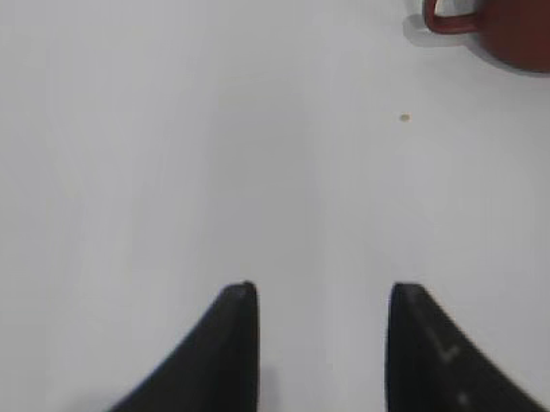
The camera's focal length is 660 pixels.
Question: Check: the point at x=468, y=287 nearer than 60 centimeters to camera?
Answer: Yes.

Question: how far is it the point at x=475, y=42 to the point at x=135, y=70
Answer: Approx. 21.8 centimeters.

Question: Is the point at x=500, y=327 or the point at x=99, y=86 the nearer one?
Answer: The point at x=500, y=327.

